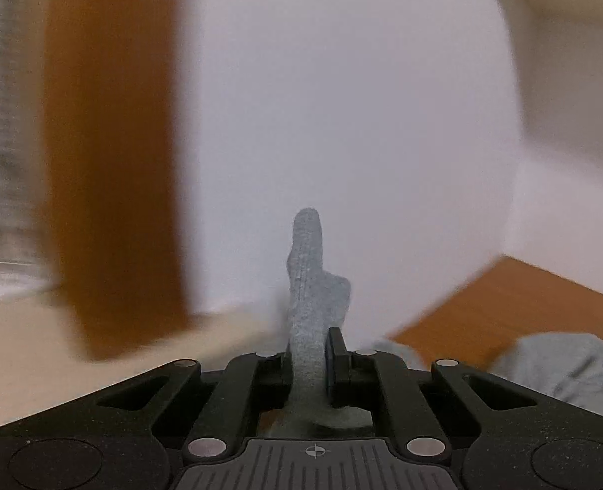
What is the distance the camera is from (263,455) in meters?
0.057

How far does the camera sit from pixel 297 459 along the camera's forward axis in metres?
0.056

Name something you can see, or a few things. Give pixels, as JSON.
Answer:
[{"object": "grey cloth", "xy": [310, 284]}]

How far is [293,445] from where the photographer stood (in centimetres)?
6.0

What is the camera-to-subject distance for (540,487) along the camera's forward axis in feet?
0.136

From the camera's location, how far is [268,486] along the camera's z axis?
0.165ft

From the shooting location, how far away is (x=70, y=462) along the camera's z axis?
4.8 centimetres

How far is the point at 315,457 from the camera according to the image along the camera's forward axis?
0.057 m
